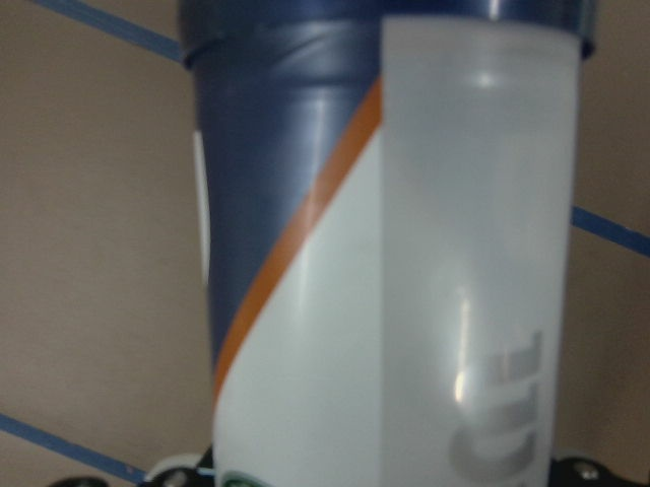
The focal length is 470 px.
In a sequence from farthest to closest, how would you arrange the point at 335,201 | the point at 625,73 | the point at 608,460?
the point at 608,460
the point at 625,73
the point at 335,201

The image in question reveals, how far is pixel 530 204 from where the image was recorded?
0.124 meters

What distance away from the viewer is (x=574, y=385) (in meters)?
0.271

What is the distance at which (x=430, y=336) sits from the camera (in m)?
0.104

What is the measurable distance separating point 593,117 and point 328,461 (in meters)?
0.238

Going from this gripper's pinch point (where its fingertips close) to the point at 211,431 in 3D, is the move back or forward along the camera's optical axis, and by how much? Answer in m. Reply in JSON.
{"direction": "forward", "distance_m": 0.116}

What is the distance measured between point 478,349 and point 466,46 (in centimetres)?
6.8

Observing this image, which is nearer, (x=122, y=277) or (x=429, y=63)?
(x=429, y=63)

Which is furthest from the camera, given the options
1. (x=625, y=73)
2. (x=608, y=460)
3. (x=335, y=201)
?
(x=608, y=460)

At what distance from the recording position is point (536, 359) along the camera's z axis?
0.180 m

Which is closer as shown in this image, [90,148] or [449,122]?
[449,122]

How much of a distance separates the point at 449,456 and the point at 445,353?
0.026 metres

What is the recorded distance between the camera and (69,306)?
0.883 ft

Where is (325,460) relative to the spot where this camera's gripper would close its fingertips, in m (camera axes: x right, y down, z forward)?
(-0.012, -0.010, -0.056)

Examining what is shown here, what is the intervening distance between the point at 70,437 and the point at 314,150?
0.271m

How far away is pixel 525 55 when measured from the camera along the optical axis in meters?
0.105

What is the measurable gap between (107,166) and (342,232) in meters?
0.209

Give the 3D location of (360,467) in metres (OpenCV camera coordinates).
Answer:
(0.008, 0.050, 0.105)

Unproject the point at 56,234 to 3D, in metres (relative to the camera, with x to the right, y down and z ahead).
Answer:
(-0.152, -0.006, 0.264)

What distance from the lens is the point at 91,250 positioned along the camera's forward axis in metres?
0.265

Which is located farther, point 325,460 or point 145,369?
point 145,369

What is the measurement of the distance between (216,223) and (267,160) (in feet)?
0.070

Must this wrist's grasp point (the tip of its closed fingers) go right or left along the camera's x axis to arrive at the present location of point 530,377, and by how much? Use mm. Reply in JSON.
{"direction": "right", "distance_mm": 64}

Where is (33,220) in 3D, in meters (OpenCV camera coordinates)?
(-0.165, -0.014, 0.264)

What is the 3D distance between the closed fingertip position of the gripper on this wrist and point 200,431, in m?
0.154

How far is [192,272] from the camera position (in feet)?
0.873

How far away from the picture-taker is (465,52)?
3.85 inches
